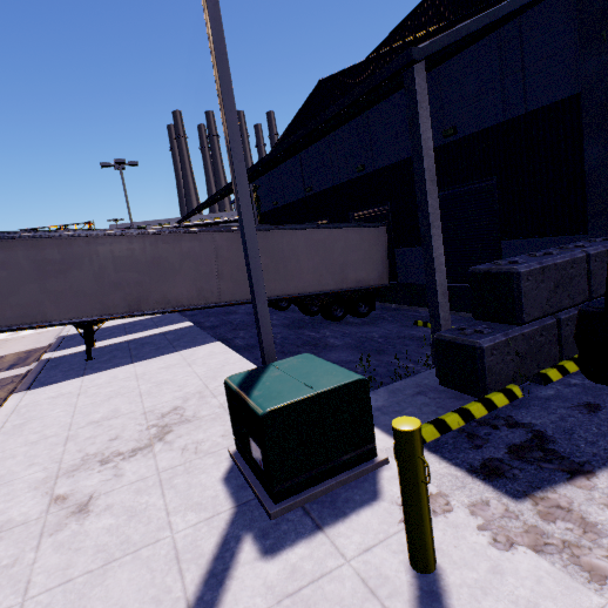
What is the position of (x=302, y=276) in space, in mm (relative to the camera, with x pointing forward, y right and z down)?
(14637, -89, -1104)

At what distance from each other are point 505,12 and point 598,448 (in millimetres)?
7408

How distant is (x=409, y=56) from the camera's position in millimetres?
5989

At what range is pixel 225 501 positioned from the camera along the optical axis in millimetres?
4177

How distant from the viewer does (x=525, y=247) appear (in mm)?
11359

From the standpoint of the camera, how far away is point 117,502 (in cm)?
441

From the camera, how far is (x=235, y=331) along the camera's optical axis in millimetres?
15555

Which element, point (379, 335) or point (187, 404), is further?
point (379, 335)

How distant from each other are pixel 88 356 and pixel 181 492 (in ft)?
29.3

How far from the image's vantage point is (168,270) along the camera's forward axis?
12.3 m

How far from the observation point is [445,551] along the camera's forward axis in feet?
10.6

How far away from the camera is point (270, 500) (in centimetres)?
396

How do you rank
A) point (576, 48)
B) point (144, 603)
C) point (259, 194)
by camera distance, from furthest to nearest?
point (259, 194) → point (576, 48) → point (144, 603)

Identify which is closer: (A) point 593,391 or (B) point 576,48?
(A) point 593,391

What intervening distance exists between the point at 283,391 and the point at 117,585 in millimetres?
2192

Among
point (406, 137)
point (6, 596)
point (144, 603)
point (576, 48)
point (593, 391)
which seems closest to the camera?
point (144, 603)

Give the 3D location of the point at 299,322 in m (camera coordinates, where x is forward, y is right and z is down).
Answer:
(16.44, -0.20, 0.76)

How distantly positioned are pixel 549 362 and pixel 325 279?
9285mm

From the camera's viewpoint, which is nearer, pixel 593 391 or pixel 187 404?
pixel 593 391

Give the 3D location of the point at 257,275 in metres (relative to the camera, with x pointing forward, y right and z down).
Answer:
(5.31, -0.67, -0.42)

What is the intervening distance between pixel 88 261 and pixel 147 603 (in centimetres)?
1042

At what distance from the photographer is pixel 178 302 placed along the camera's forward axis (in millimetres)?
12567

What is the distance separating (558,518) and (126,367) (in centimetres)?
969
